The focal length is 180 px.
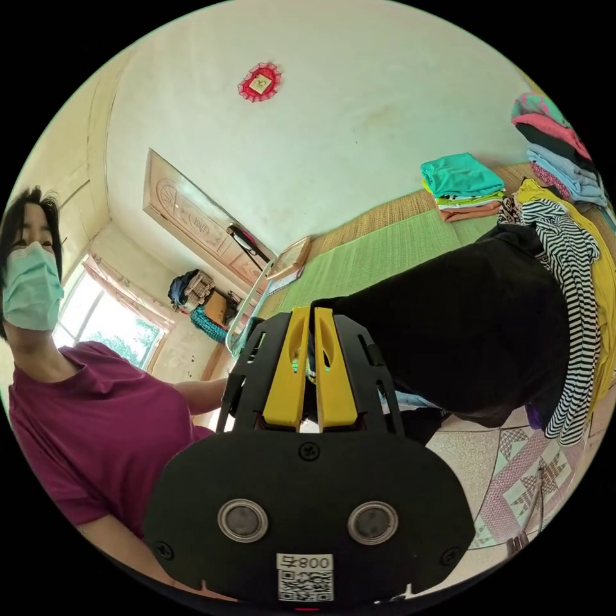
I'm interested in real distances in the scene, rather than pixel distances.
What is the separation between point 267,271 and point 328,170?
0.932 meters

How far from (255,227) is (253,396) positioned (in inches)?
64.36

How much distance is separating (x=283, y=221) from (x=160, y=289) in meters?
2.829

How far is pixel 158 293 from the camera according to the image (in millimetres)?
2550

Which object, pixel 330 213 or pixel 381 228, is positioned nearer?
pixel 381 228

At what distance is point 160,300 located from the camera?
8.464ft

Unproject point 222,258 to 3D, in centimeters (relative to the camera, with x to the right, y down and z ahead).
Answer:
(-111.9, -71.7, 211.1)

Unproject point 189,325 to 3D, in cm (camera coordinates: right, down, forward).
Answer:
(-228.3, 23.2, 297.6)

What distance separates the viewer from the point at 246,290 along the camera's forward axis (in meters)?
2.550

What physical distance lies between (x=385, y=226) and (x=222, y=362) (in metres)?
3.361

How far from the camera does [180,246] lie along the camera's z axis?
1.979 m

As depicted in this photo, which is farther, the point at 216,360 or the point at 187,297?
the point at 216,360

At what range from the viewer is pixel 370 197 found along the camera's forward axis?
90.0cm

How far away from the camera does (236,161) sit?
2.965 feet

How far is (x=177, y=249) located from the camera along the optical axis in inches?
81.28

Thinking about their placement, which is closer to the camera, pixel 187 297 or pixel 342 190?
pixel 342 190

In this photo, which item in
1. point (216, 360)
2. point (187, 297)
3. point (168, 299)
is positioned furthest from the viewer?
point (216, 360)

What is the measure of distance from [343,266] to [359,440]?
87.0 cm

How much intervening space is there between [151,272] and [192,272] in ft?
4.046

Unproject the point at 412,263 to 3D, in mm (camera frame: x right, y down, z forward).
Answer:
(368, -177, 558)

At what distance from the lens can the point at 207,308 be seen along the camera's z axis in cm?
256.3

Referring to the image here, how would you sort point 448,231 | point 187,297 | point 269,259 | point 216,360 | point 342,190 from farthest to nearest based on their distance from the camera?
point 216,360, point 187,297, point 269,259, point 342,190, point 448,231

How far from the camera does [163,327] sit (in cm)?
262.9
